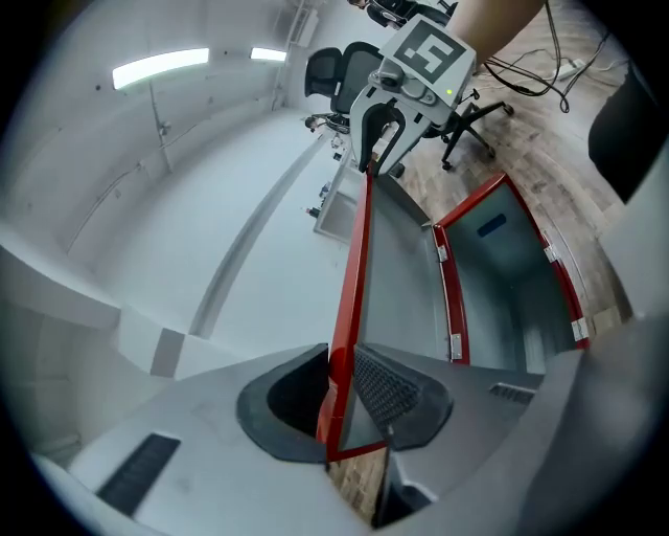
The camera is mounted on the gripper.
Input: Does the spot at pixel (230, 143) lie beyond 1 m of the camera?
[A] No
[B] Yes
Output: [B]
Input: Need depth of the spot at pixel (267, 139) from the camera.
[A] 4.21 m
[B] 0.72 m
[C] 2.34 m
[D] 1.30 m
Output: [C]
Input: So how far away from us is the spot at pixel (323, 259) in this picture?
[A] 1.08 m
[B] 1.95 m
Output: [B]
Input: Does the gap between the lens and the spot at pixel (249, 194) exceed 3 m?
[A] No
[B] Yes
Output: [A]
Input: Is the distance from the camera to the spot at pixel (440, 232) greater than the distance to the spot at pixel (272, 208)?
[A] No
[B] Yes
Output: [A]
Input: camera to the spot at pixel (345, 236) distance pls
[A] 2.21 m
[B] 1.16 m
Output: [A]
